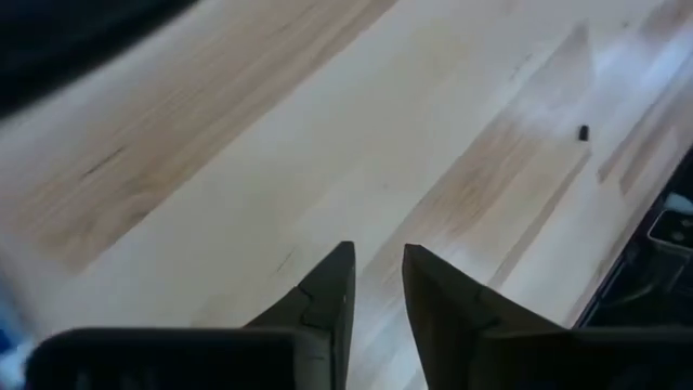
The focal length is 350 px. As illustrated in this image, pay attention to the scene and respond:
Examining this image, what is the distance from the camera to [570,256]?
29.0 centimetres

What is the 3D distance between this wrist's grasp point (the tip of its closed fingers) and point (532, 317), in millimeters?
52

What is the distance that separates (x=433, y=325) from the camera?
0.080 metres

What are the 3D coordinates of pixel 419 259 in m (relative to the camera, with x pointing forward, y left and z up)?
(0.092, -0.019, -0.016)

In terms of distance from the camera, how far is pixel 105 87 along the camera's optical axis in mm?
112

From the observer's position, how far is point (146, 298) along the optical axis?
0.429 ft

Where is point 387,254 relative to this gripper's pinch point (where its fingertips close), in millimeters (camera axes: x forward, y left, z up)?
(77, -10, -11)

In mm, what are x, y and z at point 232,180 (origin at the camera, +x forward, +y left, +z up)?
(139, 46, 7)

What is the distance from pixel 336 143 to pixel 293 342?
130mm

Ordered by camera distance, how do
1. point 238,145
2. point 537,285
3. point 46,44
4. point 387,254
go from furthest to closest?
point 537,285
point 387,254
point 238,145
point 46,44

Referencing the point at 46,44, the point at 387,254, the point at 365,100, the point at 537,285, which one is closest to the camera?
the point at 46,44

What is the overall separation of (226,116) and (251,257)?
0.058m

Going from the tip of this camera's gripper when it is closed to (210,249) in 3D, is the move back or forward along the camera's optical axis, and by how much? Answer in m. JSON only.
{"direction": "forward", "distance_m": 0.030}

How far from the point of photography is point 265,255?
0.499 feet

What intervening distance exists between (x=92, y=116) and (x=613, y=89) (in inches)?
13.40

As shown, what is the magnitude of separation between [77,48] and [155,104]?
26 millimetres

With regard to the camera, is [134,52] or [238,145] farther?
[238,145]

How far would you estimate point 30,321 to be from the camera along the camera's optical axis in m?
0.114

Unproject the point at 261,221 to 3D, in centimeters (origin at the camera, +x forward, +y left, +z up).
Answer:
(14.8, 3.7, -1.0)

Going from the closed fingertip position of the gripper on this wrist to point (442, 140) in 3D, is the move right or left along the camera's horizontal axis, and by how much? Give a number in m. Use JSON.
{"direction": "right", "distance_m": 0.041}

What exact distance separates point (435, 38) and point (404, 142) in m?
0.055

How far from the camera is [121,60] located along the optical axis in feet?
0.371

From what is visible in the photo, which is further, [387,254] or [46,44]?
[387,254]

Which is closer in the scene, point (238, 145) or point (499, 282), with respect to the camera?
point (238, 145)

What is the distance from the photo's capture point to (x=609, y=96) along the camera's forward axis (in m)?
0.274

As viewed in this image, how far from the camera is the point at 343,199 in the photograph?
0.167m

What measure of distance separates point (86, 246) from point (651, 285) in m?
0.428
